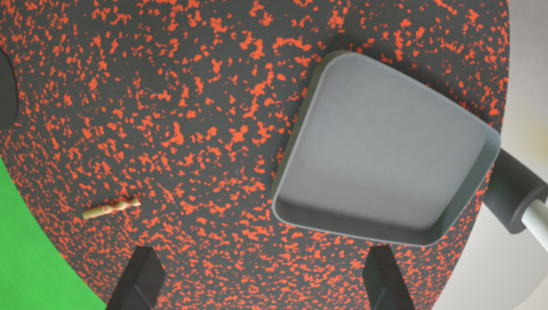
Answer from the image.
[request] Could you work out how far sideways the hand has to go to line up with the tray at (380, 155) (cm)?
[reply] Just about 8.9 centimeters right.
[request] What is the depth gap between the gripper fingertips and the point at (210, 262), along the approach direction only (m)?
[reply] Roughly 0.104 meters.
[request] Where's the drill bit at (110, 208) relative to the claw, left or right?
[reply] I'm going with left.
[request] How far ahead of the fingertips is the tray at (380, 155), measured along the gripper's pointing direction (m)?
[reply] 0.103 meters in the pointing direction.
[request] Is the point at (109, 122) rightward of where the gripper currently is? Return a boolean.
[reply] false
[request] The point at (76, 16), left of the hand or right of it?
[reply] Left, that's it.
